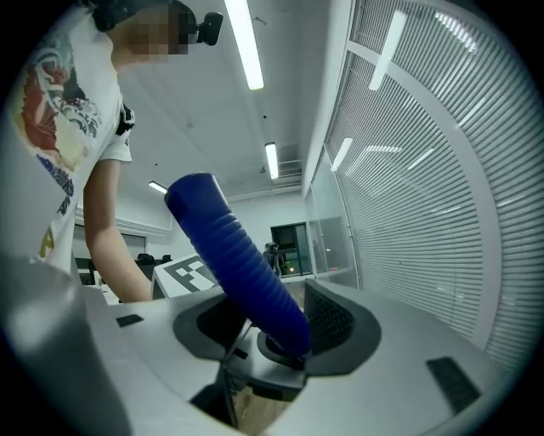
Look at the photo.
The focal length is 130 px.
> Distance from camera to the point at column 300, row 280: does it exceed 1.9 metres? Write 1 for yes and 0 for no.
1
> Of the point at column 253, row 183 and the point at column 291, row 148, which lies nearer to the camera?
point at column 291, row 148
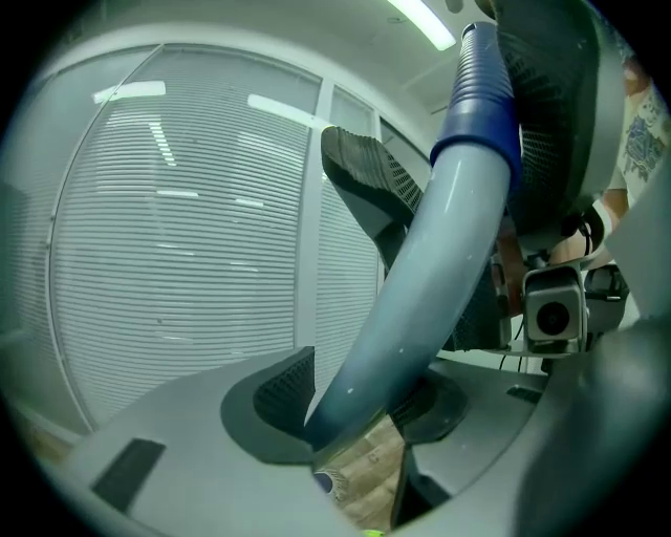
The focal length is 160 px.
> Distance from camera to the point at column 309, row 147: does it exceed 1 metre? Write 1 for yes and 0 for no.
0
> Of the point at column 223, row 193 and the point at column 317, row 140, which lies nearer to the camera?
point at column 223, row 193
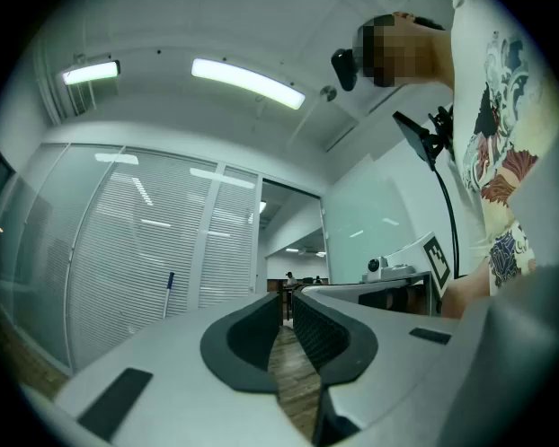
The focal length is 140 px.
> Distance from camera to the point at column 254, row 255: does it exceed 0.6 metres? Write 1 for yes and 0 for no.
1
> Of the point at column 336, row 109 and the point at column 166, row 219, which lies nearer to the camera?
point at column 166, row 219
